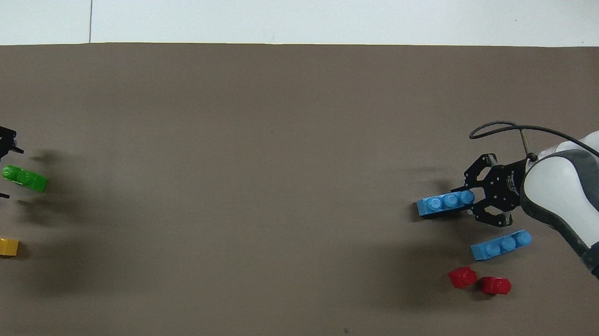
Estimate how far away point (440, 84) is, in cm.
88.8
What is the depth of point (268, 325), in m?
0.84
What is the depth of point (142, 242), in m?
0.85
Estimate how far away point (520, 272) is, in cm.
84.5
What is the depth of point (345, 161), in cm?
87.6
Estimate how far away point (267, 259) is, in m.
0.85
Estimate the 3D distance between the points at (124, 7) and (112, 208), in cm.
43.5
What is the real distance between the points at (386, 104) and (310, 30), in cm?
22.9
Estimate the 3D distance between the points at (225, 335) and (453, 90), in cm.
68.4
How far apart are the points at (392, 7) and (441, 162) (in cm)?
35.3
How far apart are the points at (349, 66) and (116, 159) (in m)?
0.52
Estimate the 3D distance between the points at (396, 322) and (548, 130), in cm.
50.7
